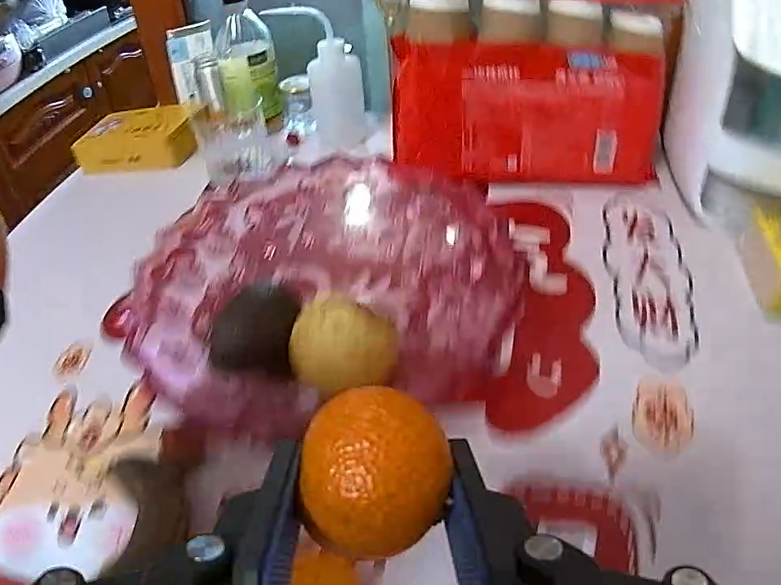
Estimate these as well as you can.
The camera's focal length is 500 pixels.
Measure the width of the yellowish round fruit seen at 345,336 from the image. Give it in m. approx. 0.067 m
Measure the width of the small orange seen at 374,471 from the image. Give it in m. approx. 0.033 m
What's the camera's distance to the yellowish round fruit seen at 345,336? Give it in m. approx. 0.287 m
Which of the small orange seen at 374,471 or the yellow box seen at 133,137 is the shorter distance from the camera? the small orange
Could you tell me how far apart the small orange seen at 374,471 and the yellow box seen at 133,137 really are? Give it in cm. approx. 62.6 cm
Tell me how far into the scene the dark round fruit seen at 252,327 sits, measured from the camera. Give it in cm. approx. 31.7 cm
